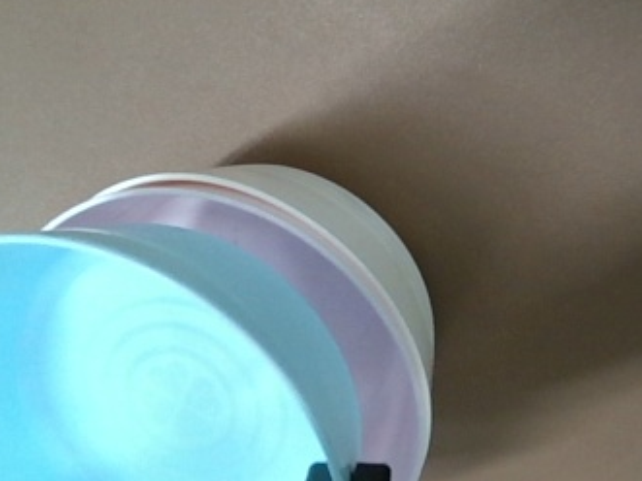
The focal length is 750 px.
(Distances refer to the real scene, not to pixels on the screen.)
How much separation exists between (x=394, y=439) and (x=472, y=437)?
0.055 m

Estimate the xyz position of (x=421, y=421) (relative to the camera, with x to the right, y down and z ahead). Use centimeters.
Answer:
(2.7, 4.8, 19.6)

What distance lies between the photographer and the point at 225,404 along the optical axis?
192mm

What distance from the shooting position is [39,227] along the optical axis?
0.929 feet

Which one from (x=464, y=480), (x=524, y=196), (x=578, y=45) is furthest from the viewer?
(x=464, y=480)

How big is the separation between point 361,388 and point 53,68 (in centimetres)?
14.9

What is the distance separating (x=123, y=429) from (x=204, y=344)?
3.6 centimetres

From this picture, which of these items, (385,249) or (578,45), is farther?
(385,249)

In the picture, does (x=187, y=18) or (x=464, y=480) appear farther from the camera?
(x=464, y=480)

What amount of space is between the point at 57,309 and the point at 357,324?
0.243 ft

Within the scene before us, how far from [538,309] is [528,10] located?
83 millimetres

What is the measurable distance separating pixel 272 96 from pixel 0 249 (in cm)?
8.9

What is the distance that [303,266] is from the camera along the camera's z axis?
0.603 ft

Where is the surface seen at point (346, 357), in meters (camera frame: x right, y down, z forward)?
(0.007, 0.029, 0.188)

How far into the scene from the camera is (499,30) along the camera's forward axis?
18.8 cm

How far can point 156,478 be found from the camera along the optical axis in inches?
7.97

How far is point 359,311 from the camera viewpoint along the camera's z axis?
186 millimetres

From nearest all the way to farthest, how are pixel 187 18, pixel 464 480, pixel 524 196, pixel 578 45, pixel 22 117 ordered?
pixel 578 45 → pixel 524 196 → pixel 187 18 → pixel 464 480 → pixel 22 117

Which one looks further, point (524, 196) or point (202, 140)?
point (202, 140)

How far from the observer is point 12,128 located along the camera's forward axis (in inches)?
10.65

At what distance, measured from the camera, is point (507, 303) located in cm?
21.6

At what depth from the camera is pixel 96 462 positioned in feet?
0.666

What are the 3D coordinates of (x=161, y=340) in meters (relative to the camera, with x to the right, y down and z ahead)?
(-0.039, 0.025, 0.190)
